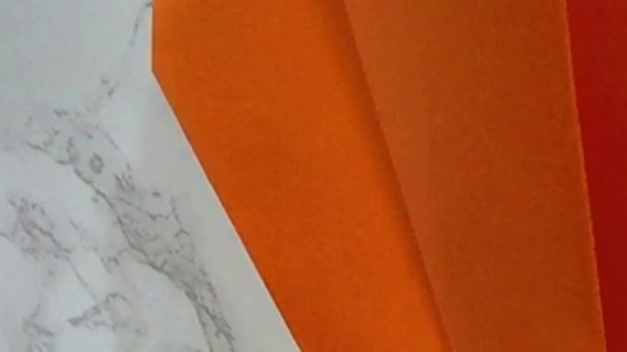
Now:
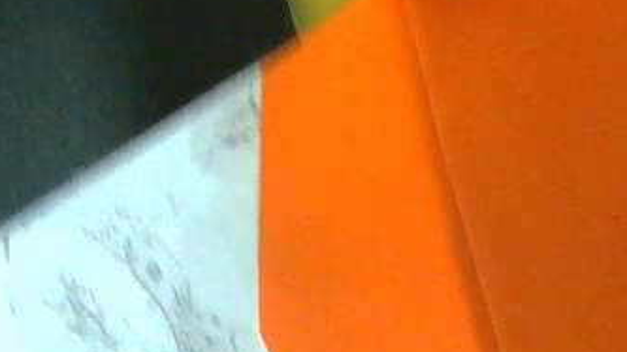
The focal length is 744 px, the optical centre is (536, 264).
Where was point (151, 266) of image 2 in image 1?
[93, 159]
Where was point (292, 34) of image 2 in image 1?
moved
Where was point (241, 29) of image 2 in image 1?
moved
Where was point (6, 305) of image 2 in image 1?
out of view
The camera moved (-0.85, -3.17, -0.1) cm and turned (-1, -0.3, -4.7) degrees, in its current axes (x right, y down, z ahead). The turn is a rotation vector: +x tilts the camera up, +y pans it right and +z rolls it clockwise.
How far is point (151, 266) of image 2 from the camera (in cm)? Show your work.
Same point in image 1: (93, 159)
Lens distortion: small
Without the rotation = (93, 159) rotated by (1, 0.3, 4.7) degrees = (108, 110)
Parallax in y = 110 - 266 = -156 px
Pixels from centre = 110 - 264 = -154 px
Depth = (focal length * move down - pixels from centre * move ahead) / parallax = (744 * (-3.17) - (-154) * (-0.1)) / (-156) = (-2358.48 - 15.4) / (-156) = -2373.88 / (-156) = 15.2 cm
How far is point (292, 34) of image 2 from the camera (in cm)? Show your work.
Same point in image 1: it moved, so can't triangulate
Estimated depth ≈ 6.3 cm
